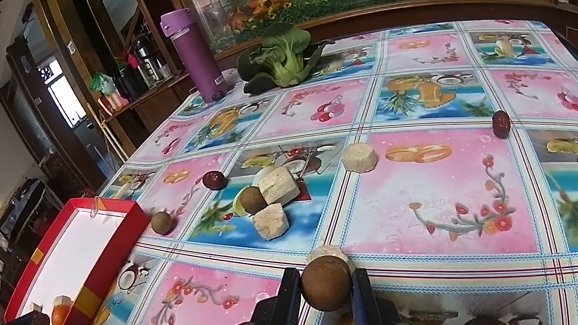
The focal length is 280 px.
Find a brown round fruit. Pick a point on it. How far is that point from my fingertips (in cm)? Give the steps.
Where the fingertips would meet: at (327, 280), depth ~ 12.9 cm
Brown round fruit: at (327, 276), depth ~ 11.3 cm
Forward = object depth - fingertip depth = 11.3 - 12.9 = -1.6 cm
Right of the fingertips ~ 0.0 cm
Down from the fingertips ~ -0.6 cm
Distance = sqrt(forward**2 + right**2 + down**2) = sqrt((-1.6)**2 + 0.0**2 + (-0.6)**2) = 1.7 cm
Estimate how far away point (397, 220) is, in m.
0.18
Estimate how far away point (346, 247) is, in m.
0.17
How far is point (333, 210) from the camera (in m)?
0.20
